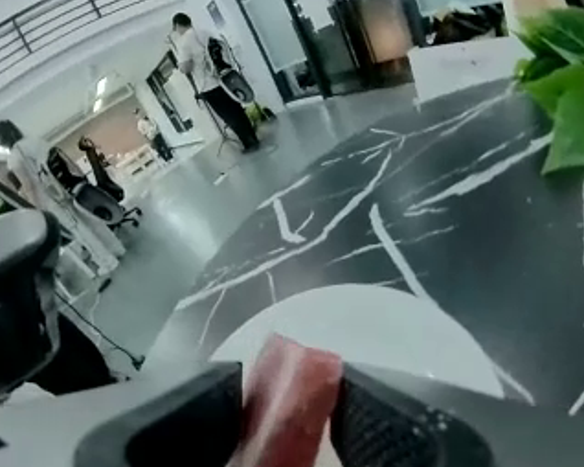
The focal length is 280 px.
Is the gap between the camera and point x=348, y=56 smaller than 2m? No.
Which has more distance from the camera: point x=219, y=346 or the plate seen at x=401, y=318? Point x=219, y=346.
